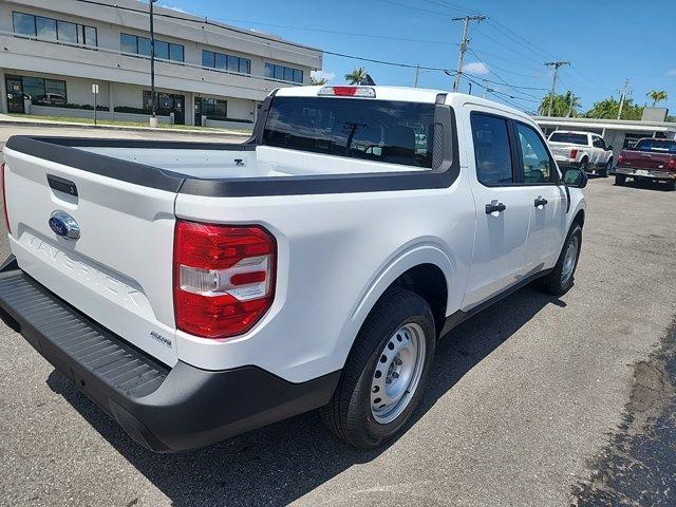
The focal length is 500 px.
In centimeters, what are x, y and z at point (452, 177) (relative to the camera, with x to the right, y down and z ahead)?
(69, -45, 302)

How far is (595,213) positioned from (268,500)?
1244cm

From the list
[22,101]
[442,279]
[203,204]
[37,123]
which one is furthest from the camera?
[22,101]

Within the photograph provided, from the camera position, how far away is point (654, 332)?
4969 millimetres

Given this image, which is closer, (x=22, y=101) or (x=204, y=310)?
(x=204, y=310)

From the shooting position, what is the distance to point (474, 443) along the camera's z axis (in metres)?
2.92

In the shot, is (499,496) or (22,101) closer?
(499,496)

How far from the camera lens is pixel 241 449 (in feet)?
8.83

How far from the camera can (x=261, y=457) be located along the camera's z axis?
264 centimetres

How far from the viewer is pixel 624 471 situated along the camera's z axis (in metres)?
2.78

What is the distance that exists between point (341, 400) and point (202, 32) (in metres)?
45.3

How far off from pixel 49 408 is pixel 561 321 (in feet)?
14.5

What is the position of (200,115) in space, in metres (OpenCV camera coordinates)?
(-12.25, -12.25, 44.78)

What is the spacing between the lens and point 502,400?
3.42 metres

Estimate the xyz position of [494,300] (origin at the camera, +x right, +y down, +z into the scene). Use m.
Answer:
(1.22, 0.37, 3.93)

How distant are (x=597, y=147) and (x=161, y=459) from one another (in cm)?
2423

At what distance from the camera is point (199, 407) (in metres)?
1.87

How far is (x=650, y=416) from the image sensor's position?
338 cm

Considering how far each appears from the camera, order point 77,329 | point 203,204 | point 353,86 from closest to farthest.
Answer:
point 203,204, point 77,329, point 353,86

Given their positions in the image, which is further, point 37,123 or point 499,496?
point 37,123

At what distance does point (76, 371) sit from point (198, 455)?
2.70ft

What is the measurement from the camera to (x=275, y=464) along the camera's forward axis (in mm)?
2602

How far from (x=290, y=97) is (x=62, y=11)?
39018mm
